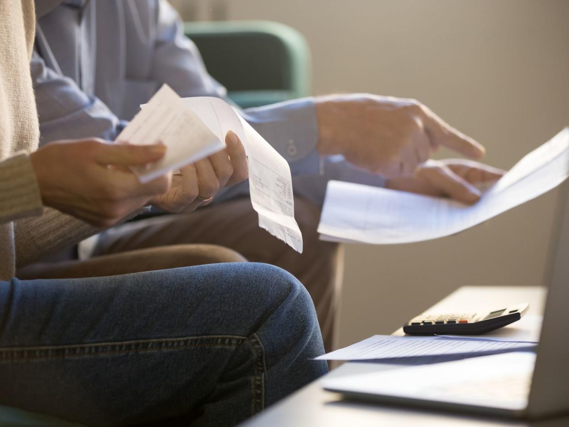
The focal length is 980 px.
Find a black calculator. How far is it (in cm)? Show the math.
Position in the image: (464, 322)
Edges: (402, 329), (524, 313)
Size in the image = sqrt((524 - 402)**2 + (329 - 313)**2) = 123 px
True size ~ 13.1 cm
Depth = focal length * true size / size in the image = 980 * 13.1 / 123 = 104.4 cm
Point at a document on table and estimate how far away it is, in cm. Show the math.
Position in the image: (419, 347)
Edges: (317, 358), (533, 344)
Size in the image = sqrt((533 - 317)**2 + (358 - 344)**2) = 216 px
True size ~ 21.5 cm
Depth = focal length * true size / size in the image = 980 * 21.5 / 216 = 97.5 cm
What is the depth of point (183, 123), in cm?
85.2
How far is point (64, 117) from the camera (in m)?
1.282
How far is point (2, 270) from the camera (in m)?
1.075
